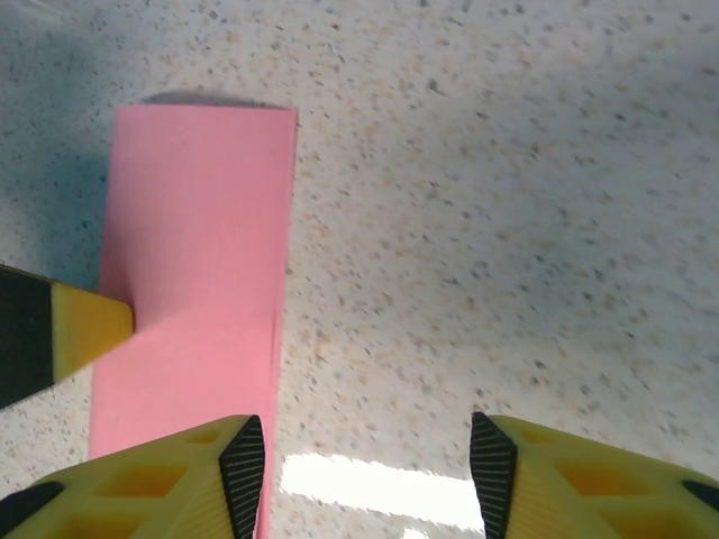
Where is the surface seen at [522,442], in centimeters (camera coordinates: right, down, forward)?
(2.8, 2.9, 7.5)

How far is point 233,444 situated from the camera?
76mm

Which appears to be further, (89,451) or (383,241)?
(89,451)

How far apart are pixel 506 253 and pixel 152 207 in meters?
0.158

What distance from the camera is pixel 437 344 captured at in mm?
151

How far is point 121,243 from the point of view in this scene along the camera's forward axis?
21.4 centimetres

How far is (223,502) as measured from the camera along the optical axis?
0.231 ft

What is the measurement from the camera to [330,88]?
0.555 ft

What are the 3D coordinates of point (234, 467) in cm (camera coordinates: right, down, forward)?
(-2.2, 3.3, 7.5)

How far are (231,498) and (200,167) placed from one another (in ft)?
0.495

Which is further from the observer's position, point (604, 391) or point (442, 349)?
point (442, 349)

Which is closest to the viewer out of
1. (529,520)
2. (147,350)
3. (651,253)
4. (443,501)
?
(529,520)

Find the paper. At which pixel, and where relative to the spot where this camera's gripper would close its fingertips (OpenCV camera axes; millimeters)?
(197, 247), offset (-72, -46, 96)

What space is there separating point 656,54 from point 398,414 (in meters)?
0.138

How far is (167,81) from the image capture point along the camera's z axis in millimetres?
205

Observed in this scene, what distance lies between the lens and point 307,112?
0.569ft

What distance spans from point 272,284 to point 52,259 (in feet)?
0.488

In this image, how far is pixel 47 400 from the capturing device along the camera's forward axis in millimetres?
239
